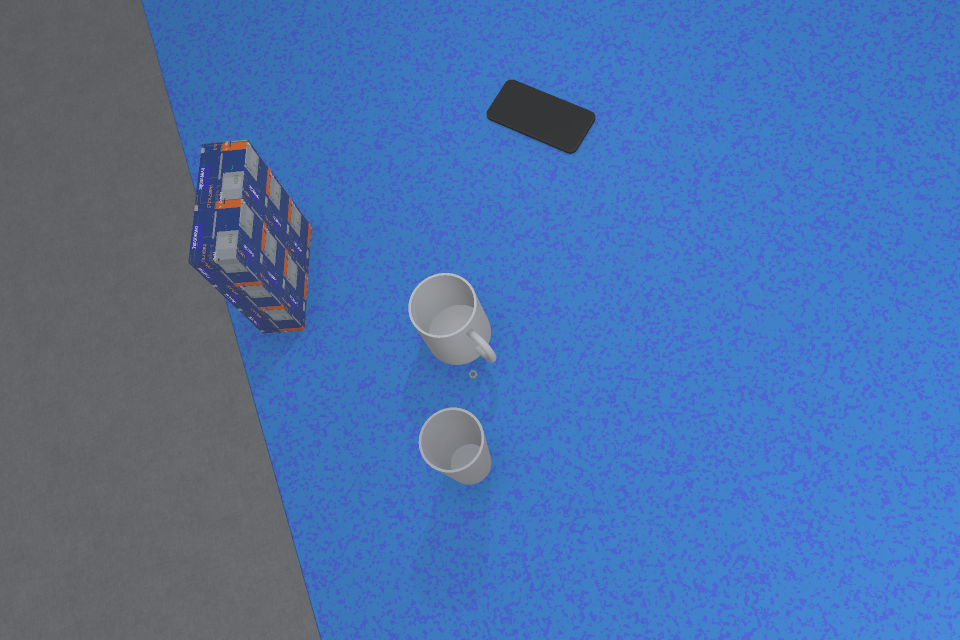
Is the spot at (90, 104) in front of the cup near (455, 445), as seen from the camera? Return JSON.
Answer: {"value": false}
How much larger is the depth of the spot at (321, 118) than that of the box near (250, 237)? Report lengths in m. Return JSON.
Answer: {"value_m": 0.29}
At what distance from the camera does the mug near (448, 314) appear? Report lengths in m. Return JSON.
Answer: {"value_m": 1.38}
What's the camera depth reading for the phone near (541, 116)? Report lengths in m. Return JSON.
Answer: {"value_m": 1.46}
Report the depth value at the spot at (289, 288). Report lengths in m. Return JSON.
Answer: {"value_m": 1.37}
Farther one, the spot at (202, 446) or the spot at (254, 156)? Return JSON.
Answer: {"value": "spot at (202, 446)"}
distance from camera to the spot at (499, 95)? Report lengths in m. Return JSON.
Answer: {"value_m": 1.48}
